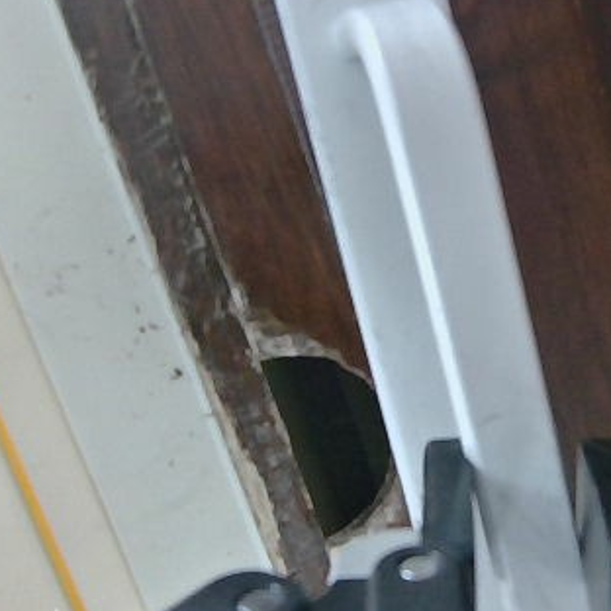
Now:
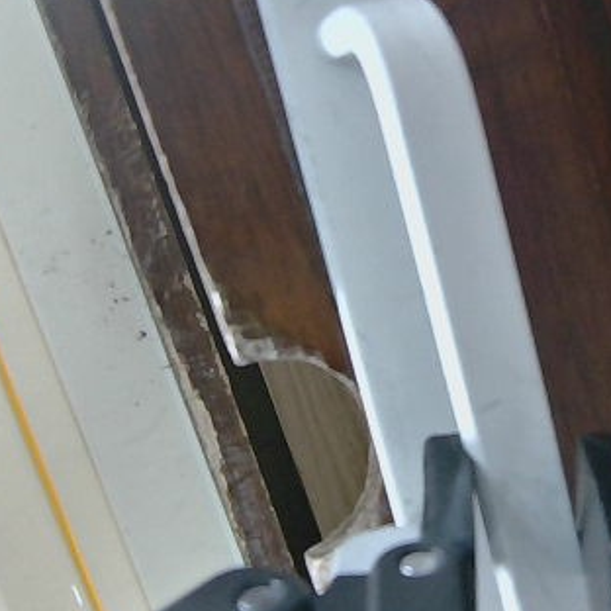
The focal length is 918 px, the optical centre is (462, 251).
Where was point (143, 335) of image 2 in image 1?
[178, 374]
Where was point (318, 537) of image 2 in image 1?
out of view
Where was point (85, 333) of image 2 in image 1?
[102, 373]
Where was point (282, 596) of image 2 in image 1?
on the gripper
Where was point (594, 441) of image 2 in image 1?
on the gripper
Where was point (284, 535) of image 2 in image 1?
out of view
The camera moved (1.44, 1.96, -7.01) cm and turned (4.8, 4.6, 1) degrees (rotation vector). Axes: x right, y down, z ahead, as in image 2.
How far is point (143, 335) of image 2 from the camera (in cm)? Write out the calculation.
Same point in image 1: (178, 374)
Lens distortion: small
Without the rotation = (178, 374) rotated by (-4.8, -4.6, -1) degrees = (93, 464)
Disparity in y = 464 − 335 = 129 px
Pixels from centre = 464 − 251 = 213 px
Depth = (focal length × move down − pixels from centre × move ahead) ÷ disparity = (918 × 1.96 − 213 × (-7.01)) ÷ 129 = (1799.28 − (-1493.13)) ÷ 129 = 3292.41 ÷ 129 = 25.5 cm
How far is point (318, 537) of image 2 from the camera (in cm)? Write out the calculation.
Same point in image 1: out of view, so can't triangulate
Estimated depth ≈ 26.4 cm
